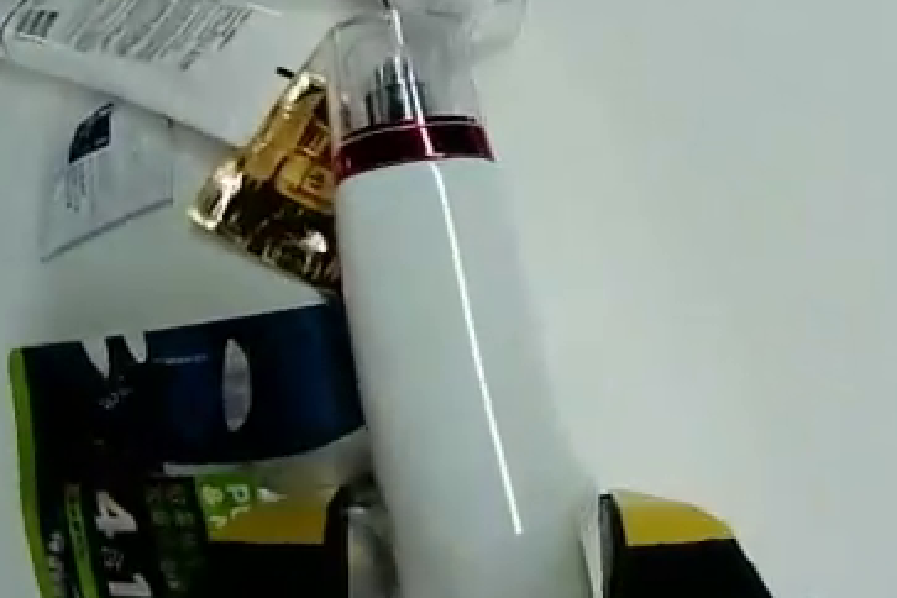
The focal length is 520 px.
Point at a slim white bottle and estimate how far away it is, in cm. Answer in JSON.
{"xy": [488, 492], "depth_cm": 9.2}
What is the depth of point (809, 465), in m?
0.130
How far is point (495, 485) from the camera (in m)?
0.093
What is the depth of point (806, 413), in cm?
13.4
